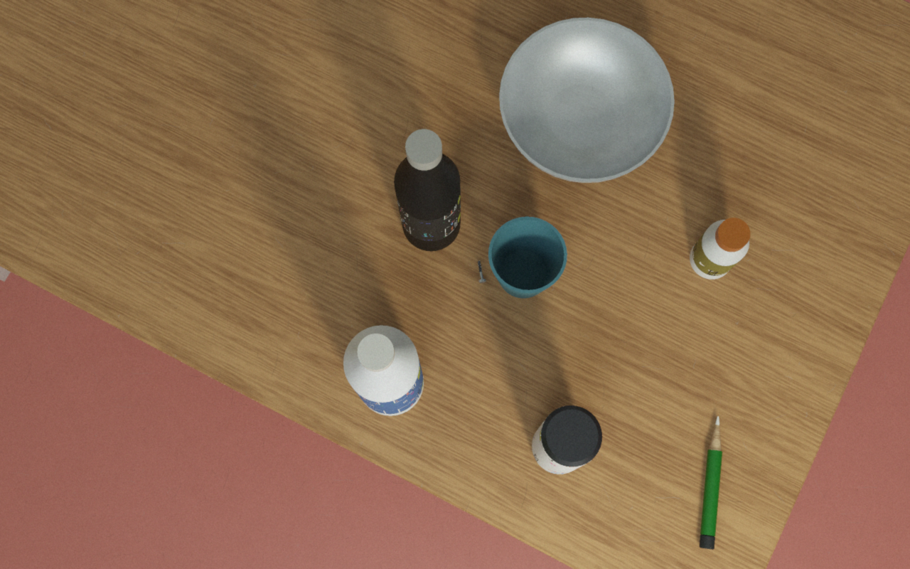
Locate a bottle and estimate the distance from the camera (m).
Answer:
(384, 370), 0.906 m

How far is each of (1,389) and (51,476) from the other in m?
0.163

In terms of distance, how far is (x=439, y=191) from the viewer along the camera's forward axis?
3.152ft

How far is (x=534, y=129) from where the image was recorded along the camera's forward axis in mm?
1136

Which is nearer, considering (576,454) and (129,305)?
(576,454)

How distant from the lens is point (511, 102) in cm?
112.2

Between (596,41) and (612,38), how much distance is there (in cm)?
1.7

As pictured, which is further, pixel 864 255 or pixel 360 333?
pixel 864 255

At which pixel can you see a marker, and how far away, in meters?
(711, 491), 1.049 meters

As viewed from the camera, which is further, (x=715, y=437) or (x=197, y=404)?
(x=197, y=404)

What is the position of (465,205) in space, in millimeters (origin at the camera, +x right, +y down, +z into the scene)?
(11, -81, 1127)

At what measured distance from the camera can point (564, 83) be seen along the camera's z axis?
1.151 m

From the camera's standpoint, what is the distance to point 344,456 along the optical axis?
1716mm

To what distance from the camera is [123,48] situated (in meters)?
1.168

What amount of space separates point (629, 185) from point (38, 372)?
42.31 inches

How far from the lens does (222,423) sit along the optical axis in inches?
68.06

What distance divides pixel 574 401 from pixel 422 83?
369mm

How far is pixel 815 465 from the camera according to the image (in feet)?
5.606

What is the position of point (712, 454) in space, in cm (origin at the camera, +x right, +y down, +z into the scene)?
(24.9, 16.4, 105.8)
